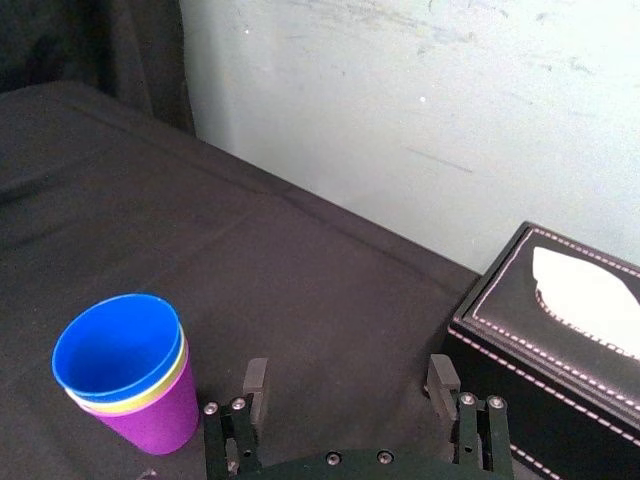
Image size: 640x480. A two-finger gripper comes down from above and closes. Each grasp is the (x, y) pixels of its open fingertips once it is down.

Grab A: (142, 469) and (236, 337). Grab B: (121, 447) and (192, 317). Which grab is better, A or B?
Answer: B

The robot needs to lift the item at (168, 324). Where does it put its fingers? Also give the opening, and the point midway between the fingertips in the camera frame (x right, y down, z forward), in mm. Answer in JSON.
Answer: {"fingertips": [[55, 416], [200, 328]], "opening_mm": 86, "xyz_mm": [-111, 72, 229]}

